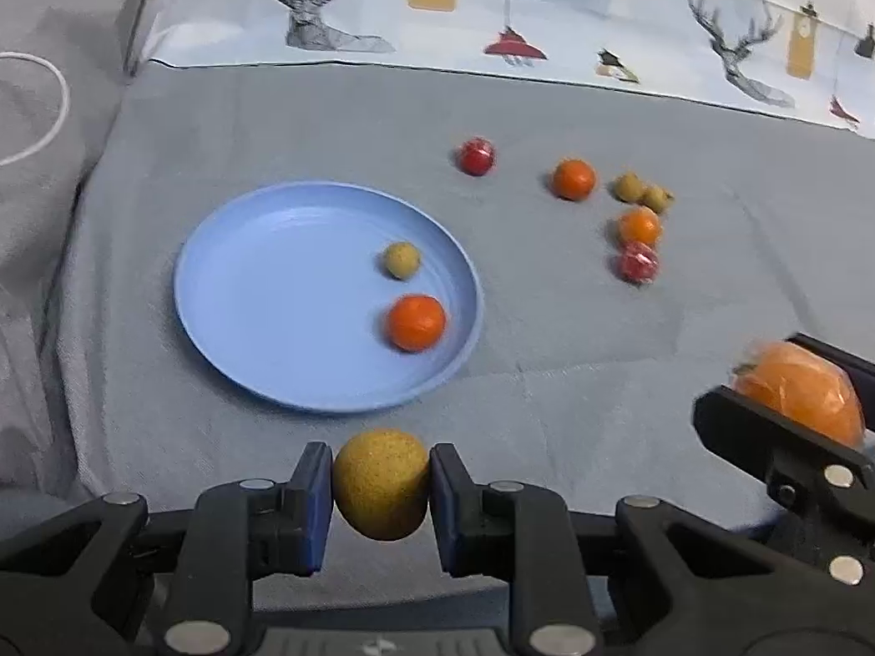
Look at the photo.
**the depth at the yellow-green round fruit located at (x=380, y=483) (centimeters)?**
12.7 cm

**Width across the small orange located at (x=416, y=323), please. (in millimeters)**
39 mm

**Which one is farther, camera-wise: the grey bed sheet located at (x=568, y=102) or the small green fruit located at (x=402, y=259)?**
The grey bed sheet

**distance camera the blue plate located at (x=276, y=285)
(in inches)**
16.3 in

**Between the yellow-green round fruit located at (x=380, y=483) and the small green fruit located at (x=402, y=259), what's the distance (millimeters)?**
308 mm

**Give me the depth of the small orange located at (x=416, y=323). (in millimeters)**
386 mm

